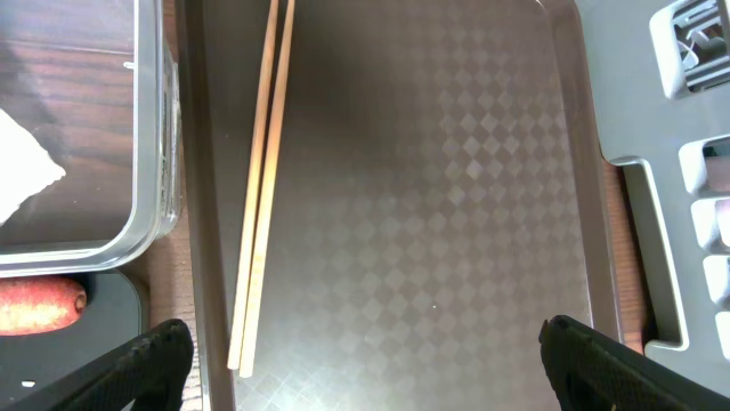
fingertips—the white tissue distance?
8.1 inches.
